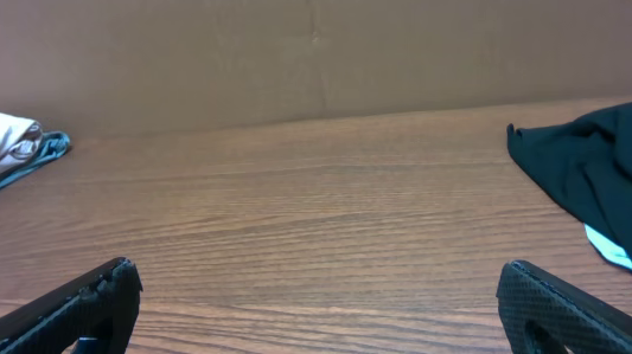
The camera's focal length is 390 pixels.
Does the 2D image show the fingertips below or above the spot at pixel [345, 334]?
In the 2D image, the fingertips are above the spot at pixel [345, 334].
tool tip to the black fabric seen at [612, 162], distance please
It measures 42.3 centimetres.
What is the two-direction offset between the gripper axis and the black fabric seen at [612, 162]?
Go 30.0 centimetres to the right and 11.3 centimetres down.
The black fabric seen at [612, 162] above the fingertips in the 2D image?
Yes.
